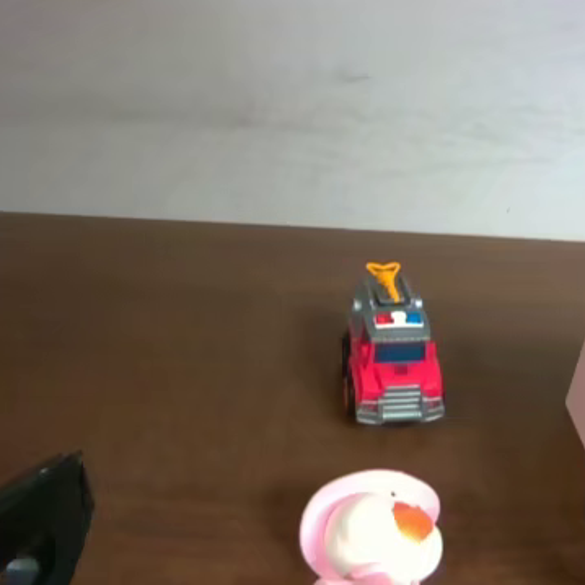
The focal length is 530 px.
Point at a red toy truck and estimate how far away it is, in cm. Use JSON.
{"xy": [391, 365], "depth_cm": 33.6}
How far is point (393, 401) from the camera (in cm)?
33.5
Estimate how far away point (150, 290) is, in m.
0.494
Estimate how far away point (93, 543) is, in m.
0.268
